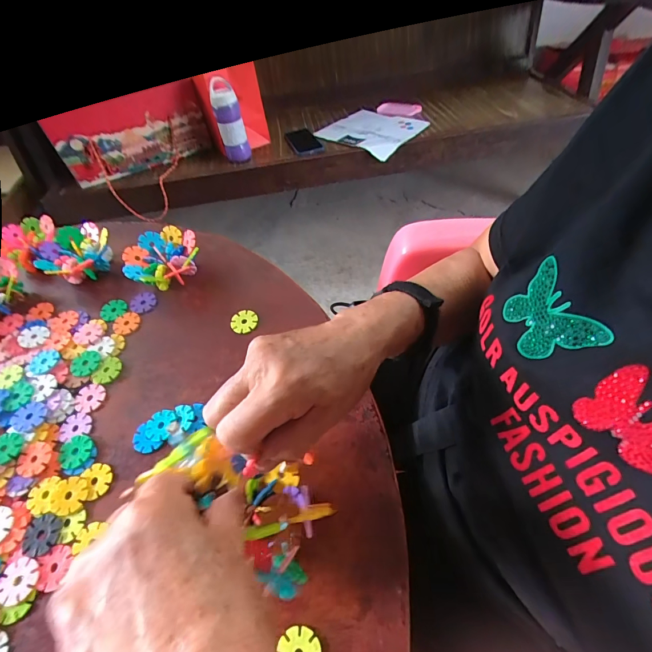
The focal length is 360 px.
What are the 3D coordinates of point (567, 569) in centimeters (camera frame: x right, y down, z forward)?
(12.8, 12.9, 18.9)

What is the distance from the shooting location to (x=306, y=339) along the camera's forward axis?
224 mm

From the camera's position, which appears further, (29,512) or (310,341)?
(29,512)

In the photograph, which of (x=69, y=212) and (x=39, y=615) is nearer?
(x=39, y=615)

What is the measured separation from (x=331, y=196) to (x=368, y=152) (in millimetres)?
305

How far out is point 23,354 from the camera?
408 millimetres

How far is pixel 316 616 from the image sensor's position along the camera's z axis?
26.6cm

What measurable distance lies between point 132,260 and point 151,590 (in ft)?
1.31

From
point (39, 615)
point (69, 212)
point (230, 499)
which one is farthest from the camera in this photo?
point (69, 212)

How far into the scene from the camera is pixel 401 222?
47.84 inches

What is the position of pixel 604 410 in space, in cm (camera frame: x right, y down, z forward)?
(13.0, 3.9, 16.7)

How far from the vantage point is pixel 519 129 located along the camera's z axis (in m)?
0.94

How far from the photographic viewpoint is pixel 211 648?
0.375 feet

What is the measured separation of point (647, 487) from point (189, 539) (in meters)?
0.20

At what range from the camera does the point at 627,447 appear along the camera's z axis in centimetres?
16.5

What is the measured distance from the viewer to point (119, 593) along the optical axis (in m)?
0.13

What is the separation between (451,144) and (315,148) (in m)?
0.36

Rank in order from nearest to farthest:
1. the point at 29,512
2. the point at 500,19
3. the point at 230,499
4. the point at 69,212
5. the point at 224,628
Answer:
1. the point at 224,628
2. the point at 230,499
3. the point at 29,512
4. the point at 69,212
5. the point at 500,19

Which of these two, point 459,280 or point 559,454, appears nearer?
point 559,454

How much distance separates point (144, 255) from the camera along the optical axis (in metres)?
0.45

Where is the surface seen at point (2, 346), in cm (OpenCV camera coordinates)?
(-38.0, 2.4, 41.8)

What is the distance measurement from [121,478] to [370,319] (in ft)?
0.92

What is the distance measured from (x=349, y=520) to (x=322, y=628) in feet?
0.24
